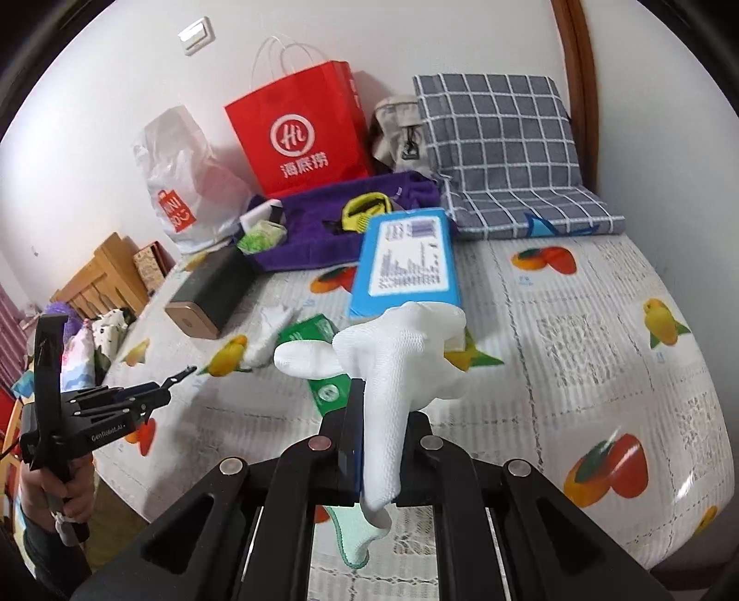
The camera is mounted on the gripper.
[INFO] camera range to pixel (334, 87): 365mm
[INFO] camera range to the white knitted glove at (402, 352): 98mm
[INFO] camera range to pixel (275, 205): 472mm
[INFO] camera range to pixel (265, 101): 379mm
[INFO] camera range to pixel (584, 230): 292mm
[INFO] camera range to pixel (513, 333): 236mm
